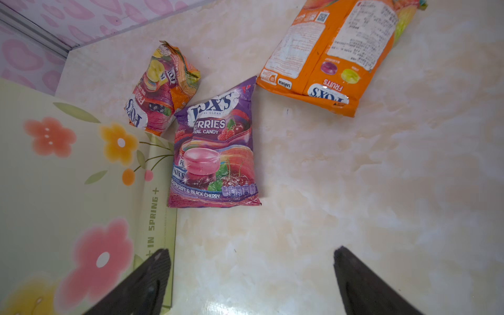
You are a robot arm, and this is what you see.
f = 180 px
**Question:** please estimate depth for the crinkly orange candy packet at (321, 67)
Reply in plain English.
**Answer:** Seen from the camera, the crinkly orange candy packet at (321, 67) lies at a depth of 19.3 cm.

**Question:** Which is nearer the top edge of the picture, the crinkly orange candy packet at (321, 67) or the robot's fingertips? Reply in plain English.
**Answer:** The crinkly orange candy packet at (321, 67) is nearer the top of the picture than the robot's fingertips.

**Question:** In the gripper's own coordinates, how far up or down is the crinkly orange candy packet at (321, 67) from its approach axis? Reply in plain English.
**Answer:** Seen from the wrist camera, the crinkly orange candy packet at (321, 67) sits off the gripper axis vertically, at 8.5 cm up.

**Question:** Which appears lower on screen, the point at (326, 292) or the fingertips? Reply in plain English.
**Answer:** In the image, the point at (326, 292) appears lower than the fingertips.

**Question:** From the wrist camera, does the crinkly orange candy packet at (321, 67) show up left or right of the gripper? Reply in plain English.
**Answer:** To bring the tool in line with the crinkly orange candy packet at (321, 67), nudge it right.

